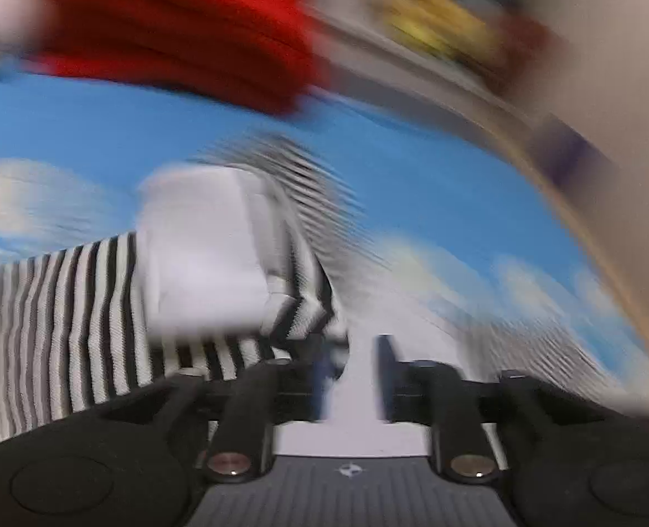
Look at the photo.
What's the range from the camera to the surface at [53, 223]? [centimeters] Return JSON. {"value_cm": 39.5}
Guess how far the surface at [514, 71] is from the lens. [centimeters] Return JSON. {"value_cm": 122.8}
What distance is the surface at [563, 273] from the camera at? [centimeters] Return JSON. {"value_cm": 79.3}
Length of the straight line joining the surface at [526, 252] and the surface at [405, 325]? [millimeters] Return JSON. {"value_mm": 440}
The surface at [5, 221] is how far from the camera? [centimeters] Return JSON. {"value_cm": 36.3}
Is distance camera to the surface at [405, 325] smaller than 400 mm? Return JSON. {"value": false}
